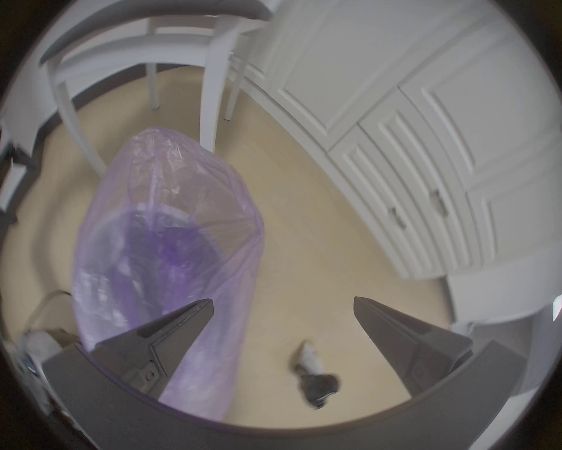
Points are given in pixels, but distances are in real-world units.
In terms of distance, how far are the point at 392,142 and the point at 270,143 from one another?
0.456 metres

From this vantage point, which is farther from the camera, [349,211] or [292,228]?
[349,211]

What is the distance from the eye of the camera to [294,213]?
52.7cm

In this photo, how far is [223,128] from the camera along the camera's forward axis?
0.518 m

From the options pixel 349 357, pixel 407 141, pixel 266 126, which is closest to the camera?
pixel 407 141

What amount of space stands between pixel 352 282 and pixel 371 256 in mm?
180

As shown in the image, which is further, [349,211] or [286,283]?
[349,211]

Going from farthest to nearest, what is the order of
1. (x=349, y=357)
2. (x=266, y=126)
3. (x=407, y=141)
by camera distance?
1. (x=266, y=126)
2. (x=349, y=357)
3. (x=407, y=141)

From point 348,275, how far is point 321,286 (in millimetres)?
137

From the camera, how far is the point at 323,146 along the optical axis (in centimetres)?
57.7

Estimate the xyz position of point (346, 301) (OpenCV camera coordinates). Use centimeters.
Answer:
(24.5, 28.2, 50.1)

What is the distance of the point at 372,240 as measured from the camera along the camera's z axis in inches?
25.86

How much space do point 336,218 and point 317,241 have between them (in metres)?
0.149

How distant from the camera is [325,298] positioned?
0.471 metres

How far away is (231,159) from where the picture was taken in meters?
0.489

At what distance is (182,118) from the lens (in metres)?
0.455

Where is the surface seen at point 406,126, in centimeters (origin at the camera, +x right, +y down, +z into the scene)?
(37.9, -29.8, 32.3)

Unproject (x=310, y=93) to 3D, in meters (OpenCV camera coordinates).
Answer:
(0.113, -0.497, 0.457)

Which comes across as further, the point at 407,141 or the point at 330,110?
the point at 330,110

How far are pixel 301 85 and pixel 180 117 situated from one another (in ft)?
1.606

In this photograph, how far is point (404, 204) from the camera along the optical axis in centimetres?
47.9

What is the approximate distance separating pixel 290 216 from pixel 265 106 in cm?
57.7

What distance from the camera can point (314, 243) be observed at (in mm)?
522
